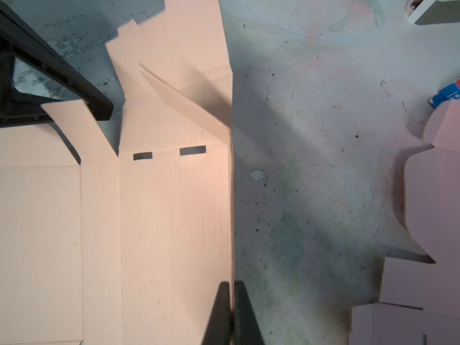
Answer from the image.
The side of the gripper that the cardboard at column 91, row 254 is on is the left.
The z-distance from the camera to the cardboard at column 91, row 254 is 0.151 meters.
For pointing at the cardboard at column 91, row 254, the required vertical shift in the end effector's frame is down.
